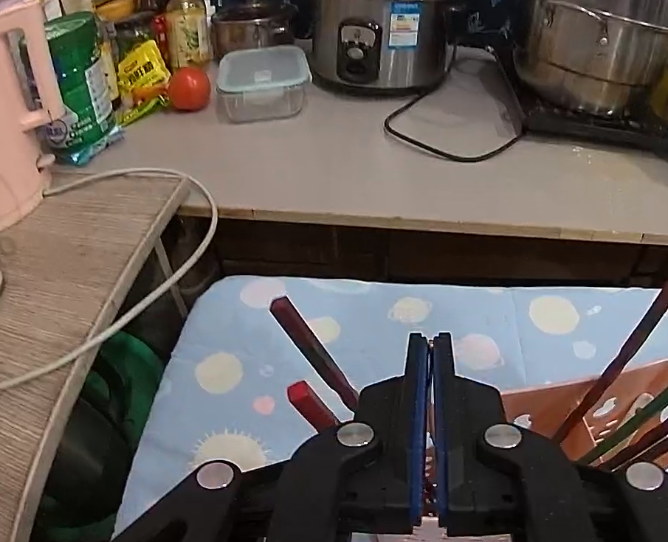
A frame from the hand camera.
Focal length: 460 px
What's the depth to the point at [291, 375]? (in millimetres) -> Close to 405 mm.
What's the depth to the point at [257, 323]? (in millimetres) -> Close to 452 mm.
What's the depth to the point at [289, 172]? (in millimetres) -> Close to 572 mm.
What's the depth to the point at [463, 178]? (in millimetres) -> Close to 551 mm.
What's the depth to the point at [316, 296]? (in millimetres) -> Close to 474 mm.
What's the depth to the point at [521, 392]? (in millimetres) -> Close to 217 mm.
